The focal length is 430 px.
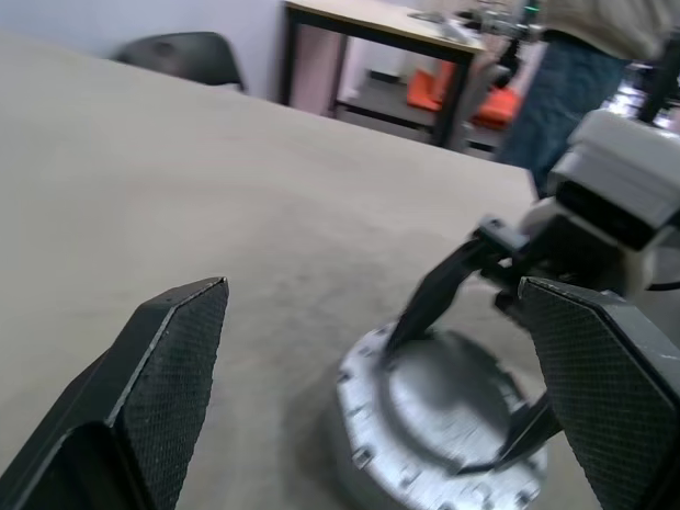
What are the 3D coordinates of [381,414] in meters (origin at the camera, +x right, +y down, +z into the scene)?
(0.018, 0.068, 0.182)

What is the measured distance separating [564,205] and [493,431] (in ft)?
0.336

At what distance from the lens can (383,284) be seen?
30.0 cm

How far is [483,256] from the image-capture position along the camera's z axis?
0.700 ft

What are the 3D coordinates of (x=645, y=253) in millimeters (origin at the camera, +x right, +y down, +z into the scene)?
(125, 0, 175)

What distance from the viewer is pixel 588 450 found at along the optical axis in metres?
0.076

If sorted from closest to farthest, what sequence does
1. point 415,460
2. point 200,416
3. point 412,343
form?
1. point 200,416
2. point 415,460
3. point 412,343

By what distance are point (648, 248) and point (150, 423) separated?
0.187 metres

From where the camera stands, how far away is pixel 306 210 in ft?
1.192

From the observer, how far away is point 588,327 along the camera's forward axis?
77mm

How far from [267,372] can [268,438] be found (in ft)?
0.120

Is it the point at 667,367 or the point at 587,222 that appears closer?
the point at 667,367

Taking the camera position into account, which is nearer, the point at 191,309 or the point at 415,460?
the point at 191,309

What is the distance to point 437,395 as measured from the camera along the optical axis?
190 millimetres

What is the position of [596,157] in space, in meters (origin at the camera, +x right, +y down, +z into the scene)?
(0.095, -0.036, 0.158)

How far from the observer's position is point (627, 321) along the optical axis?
7.2cm

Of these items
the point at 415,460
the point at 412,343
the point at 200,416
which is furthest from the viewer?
the point at 412,343

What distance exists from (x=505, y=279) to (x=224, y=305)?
0.159 meters

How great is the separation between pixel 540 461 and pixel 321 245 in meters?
0.200

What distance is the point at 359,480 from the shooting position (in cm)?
16.8

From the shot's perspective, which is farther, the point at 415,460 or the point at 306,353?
the point at 306,353

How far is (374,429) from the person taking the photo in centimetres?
17.6
